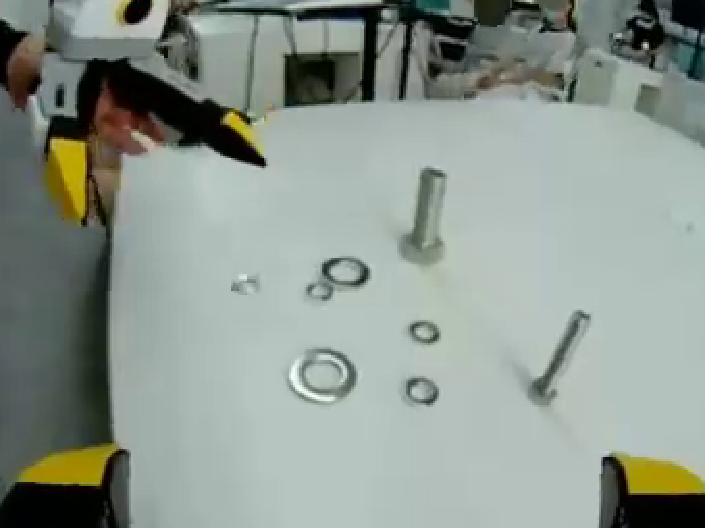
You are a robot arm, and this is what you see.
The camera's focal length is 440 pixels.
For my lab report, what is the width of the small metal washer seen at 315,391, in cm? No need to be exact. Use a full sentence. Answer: The width across the small metal washer seen at 315,391 works out to 4 centimeters.
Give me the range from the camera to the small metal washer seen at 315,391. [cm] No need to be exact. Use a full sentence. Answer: The small metal washer seen at 315,391 is at a depth of 23 centimeters.
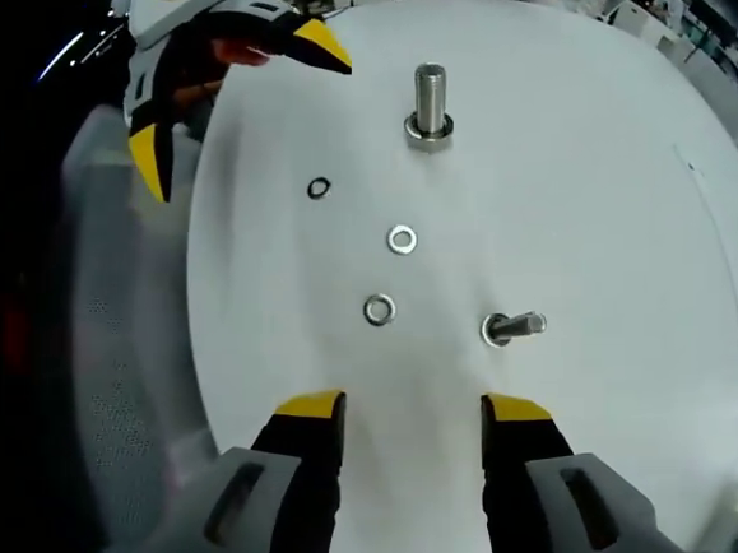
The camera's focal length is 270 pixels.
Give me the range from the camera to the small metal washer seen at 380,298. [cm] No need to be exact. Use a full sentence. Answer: The small metal washer seen at 380,298 is at a depth of 16 centimeters.
